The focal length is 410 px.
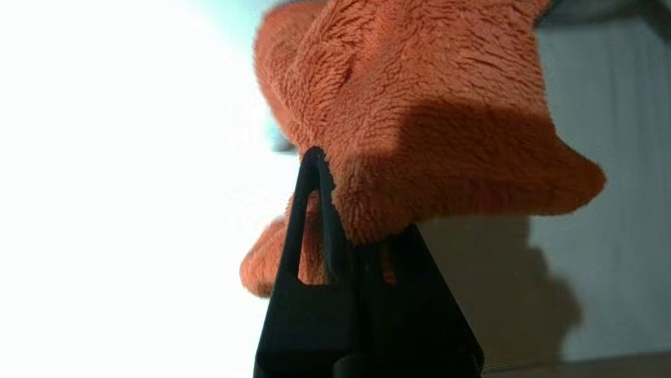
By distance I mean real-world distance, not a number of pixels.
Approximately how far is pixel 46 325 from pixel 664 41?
1.587 feet

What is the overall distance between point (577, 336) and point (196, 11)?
35.9 centimetres

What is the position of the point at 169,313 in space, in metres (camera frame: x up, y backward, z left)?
(-0.091, -0.295, 0.121)

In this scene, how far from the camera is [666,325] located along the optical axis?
0.957ft

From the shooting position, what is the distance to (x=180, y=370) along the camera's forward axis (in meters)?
0.29

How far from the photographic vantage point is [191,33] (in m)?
0.30

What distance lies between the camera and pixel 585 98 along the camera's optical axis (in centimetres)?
29.1

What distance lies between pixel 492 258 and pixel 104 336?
284mm

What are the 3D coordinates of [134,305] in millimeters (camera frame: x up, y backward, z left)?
(-85, -295, 147)

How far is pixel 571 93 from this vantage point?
0.953 ft

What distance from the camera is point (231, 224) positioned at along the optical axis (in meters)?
0.30

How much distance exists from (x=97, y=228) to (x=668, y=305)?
40.9 cm

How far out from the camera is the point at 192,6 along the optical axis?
30.0 centimetres

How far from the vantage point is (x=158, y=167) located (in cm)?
29.9
